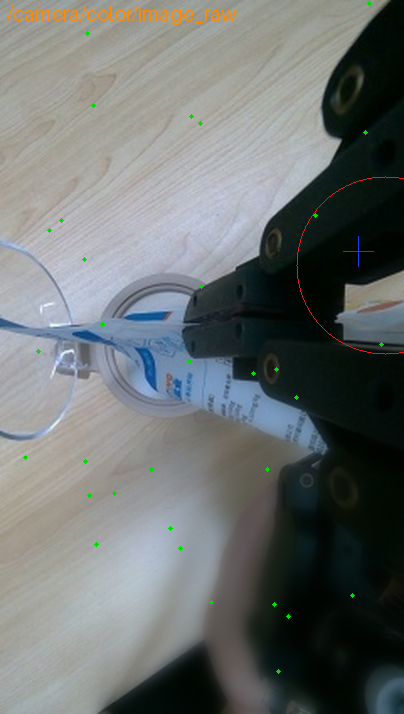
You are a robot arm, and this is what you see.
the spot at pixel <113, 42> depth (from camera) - 32 centimetres.
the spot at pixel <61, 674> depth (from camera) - 27 centimetres.
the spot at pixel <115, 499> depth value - 28 centimetres.
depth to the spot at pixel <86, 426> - 29 centimetres.
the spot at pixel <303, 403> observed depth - 6 centimetres.
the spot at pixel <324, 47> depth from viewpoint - 31 centimetres.
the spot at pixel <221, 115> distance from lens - 31 centimetres.
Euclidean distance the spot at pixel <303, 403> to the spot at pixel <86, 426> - 25 centimetres.
